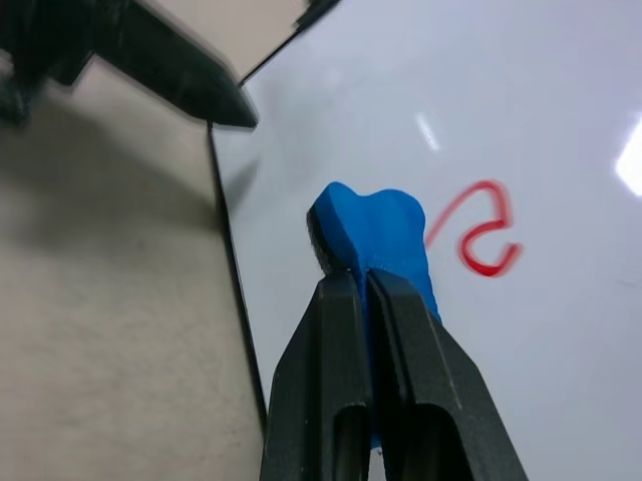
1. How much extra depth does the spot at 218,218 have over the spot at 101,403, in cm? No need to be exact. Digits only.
8
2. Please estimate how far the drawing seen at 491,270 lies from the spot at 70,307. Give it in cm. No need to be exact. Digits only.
14
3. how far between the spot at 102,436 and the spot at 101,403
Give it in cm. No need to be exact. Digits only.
1
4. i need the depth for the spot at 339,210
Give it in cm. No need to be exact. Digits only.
11
